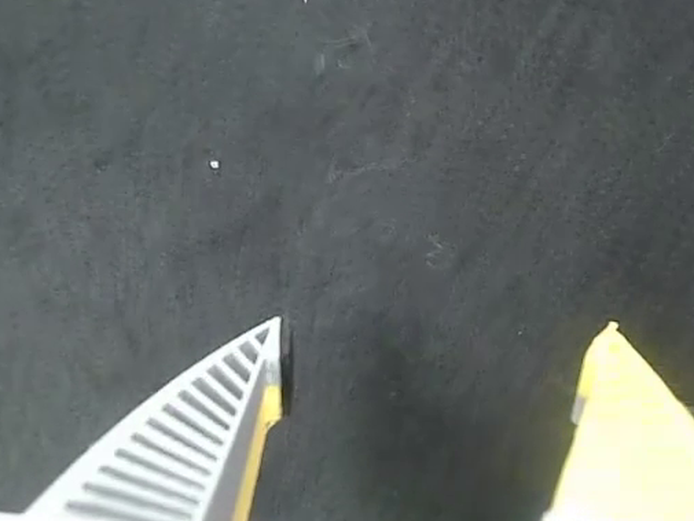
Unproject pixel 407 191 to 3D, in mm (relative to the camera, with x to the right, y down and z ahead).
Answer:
(17, -19, 173)

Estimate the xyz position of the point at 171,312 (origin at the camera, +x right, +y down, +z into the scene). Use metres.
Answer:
(-0.046, 0.014, 0.163)

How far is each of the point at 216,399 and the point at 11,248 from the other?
9.0 centimetres

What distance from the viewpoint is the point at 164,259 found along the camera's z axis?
16.4cm

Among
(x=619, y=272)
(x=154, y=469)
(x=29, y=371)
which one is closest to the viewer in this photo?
(x=154, y=469)

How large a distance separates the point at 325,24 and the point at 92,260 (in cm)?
9.0

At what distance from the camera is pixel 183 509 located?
0.082 meters

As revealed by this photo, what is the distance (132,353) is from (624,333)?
0.437ft

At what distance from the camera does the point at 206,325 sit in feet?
0.537

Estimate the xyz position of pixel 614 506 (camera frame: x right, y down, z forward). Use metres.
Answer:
(0.032, 0.030, 0.078)

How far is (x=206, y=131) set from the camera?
0.167m

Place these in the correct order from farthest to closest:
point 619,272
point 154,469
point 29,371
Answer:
point 619,272, point 29,371, point 154,469

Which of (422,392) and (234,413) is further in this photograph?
(422,392)

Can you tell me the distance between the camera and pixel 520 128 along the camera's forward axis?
0.178 m

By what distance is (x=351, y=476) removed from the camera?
165mm

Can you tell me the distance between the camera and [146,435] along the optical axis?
9.4cm

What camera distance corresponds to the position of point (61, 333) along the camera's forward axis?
15.9 cm

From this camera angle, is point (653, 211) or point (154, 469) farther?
point (653, 211)

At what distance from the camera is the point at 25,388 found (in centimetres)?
15.7

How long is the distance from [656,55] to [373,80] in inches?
3.29

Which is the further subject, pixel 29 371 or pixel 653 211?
pixel 653 211

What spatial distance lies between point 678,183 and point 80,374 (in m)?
0.172
